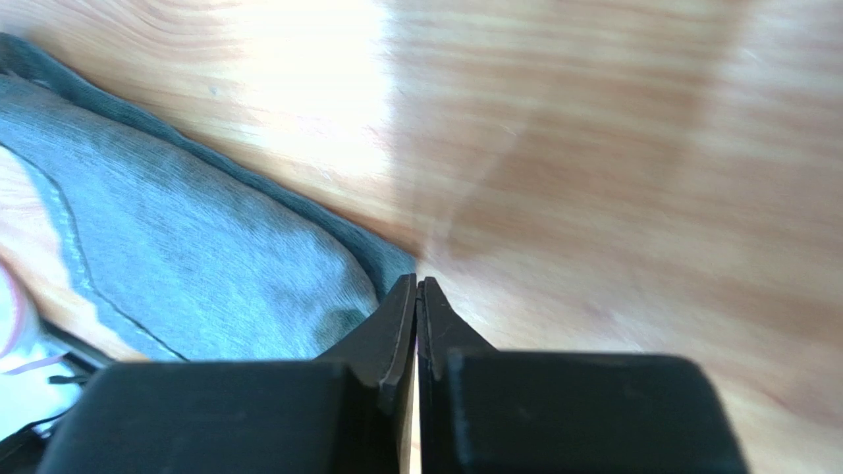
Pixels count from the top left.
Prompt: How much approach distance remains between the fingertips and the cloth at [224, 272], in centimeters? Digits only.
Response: 3.7

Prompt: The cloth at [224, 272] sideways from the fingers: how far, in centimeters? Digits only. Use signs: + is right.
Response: -9.5

